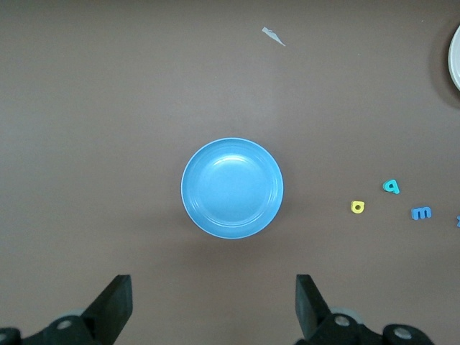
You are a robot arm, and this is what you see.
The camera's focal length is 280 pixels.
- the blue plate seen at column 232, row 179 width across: 7.7 in
